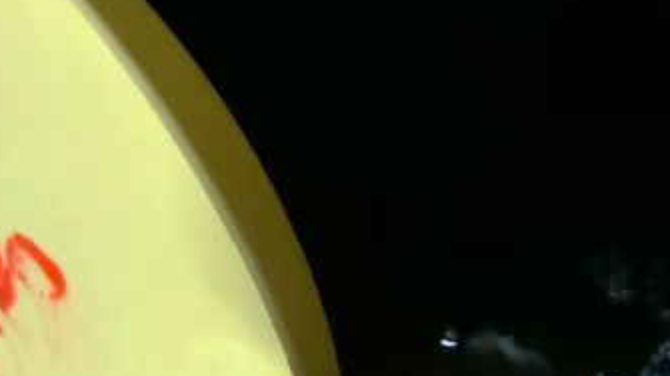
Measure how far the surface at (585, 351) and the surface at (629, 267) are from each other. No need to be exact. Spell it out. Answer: two centimetres
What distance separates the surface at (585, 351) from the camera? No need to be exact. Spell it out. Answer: twelve centimetres
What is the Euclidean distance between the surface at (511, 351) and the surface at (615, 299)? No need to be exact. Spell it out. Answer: two centimetres
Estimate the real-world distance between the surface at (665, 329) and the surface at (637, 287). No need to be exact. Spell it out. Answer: one centimetre
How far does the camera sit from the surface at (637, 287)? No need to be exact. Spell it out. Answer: eleven centimetres
